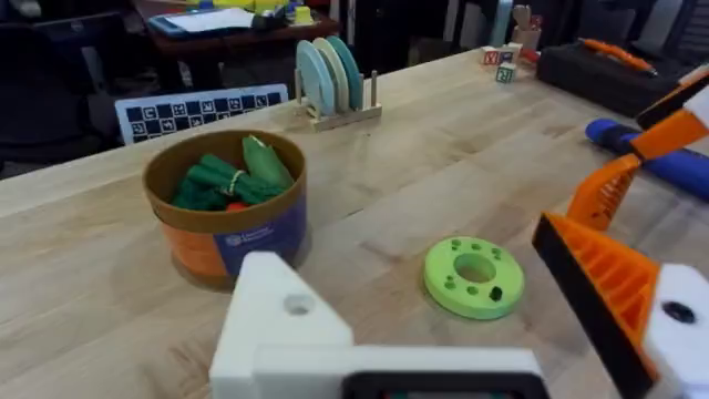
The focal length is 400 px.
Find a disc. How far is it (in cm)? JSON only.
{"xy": [318, 88], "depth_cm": 59.7}
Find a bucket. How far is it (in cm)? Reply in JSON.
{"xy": [213, 237], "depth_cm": 31.5}
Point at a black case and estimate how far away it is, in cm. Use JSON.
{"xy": [622, 88], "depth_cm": 69.8}
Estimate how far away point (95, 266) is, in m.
0.389
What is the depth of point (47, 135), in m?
1.359
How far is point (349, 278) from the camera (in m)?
0.384
